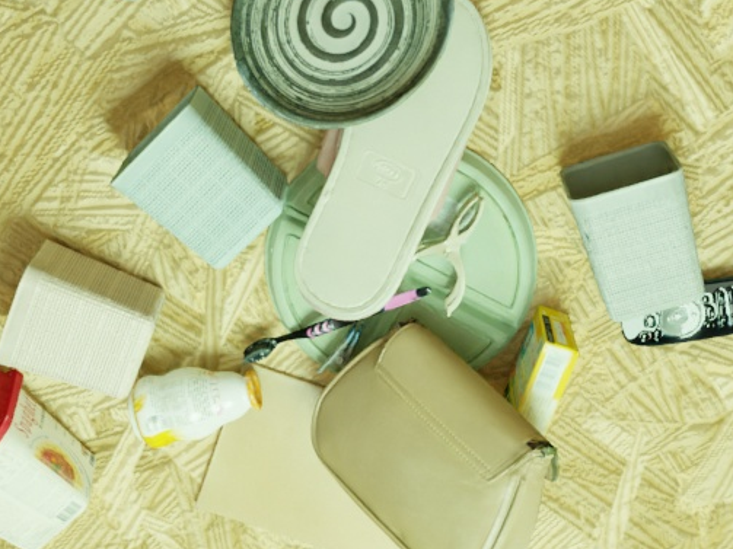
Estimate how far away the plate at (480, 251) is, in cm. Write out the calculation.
Opposite edges: (265, 261), (537, 261)
Physical size across the view: about 22.7 cm
Size in the image = 537 - 265 = 272 px
Focal length: about 1340 px
Depth = focal length * physical size / size in the image = 1340 * 22.7 / 272 = 111.8 cm
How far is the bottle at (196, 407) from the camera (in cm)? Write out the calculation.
Opposite edges: (131, 416), (260, 389)
Physical size across the view: about 11.2 cm
Size in the image = sqrt((260 - 131)^2 + (416 - 389)^2) = 132 px
Depth = focal length * physical size / size in the image = 1340 * 11.2 / 132 = 113.7 cm
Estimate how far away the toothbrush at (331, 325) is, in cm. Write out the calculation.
Opposite edges: (242, 356), (427, 286)
Physical size across the view: about 16.1 cm
Size in the image = sqrt((427 - 242)^2 + (356 - 286)^2) = 198 px
Depth = focal length * physical size / size in the image = 1340 * 16.1 / 198 = 109.0 cm
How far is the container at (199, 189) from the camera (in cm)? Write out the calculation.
Opposite edges: (152, 131), (260, 235)
Physical size across the view: about 11.9 cm
Size in the image = sqrt((260 - 152)^2 + (235 - 131)^2) = 150 px
Depth = focal length * physical size / size in the image = 1340 * 11.9 / 150 = 106.3 cm
